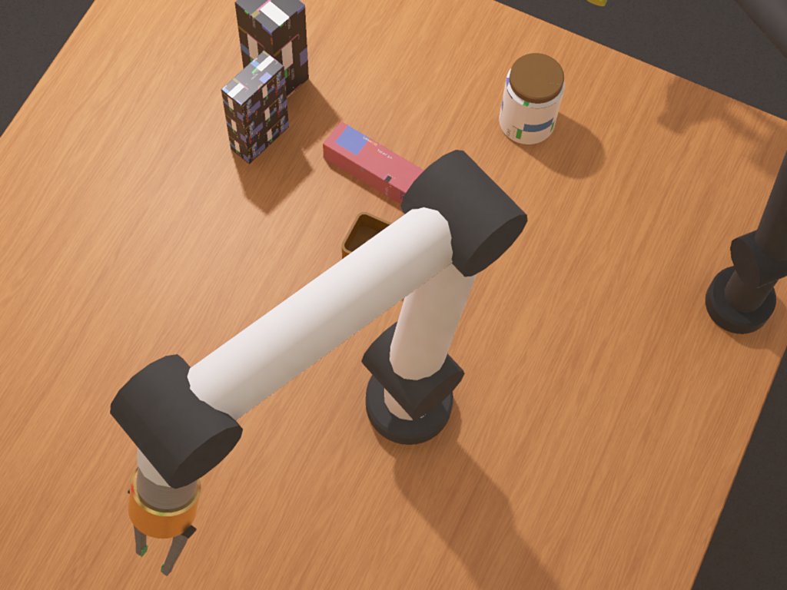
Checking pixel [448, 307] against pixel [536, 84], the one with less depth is pixel [448, 307].
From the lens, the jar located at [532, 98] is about 1.93 metres away.
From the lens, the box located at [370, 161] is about 1.98 metres away.
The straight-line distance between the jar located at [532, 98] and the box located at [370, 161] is 0.25 metres.
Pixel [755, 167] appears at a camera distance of 2.05 metres.
